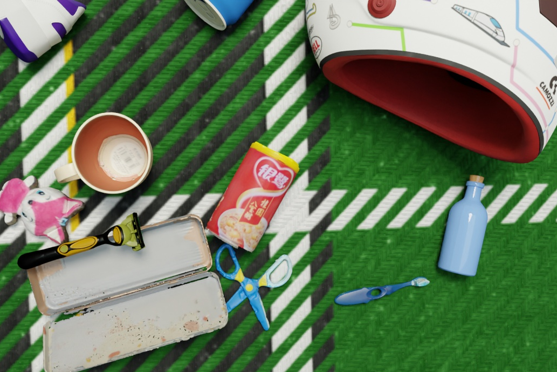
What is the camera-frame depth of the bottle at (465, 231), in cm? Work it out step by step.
Edge pixels: (477, 175), (455, 273)
True size across the view ≈ 13.3 cm
Size in the image = √((477 - 455)² + (273 - 175)²) = 100 px
Focal length ≈ 490 px
Distance = focal length · true size / size in the image = 490 · 13.3 / 100 = 65.2 cm
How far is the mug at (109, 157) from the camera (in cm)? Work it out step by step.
Edge pixels: (54, 170), (150, 170)
True size across the view ≈ 11.0 cm
Size in the image = 150 - 54 = 96 px
Distance = focal length · true size / size in the image = 490 · 11.0 / 96 = 56.1 cm
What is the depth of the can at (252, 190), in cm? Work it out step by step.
Edge pixels: (279, 152), (227, 243)
True size across the view ≈ 12.8 cm
Size in the image = √((279 - 227)² + (243 - 152)²) = 105 px
Distance = focal length · true size / size in the image = 490 · 12.8 / 105 = 59.7 cm
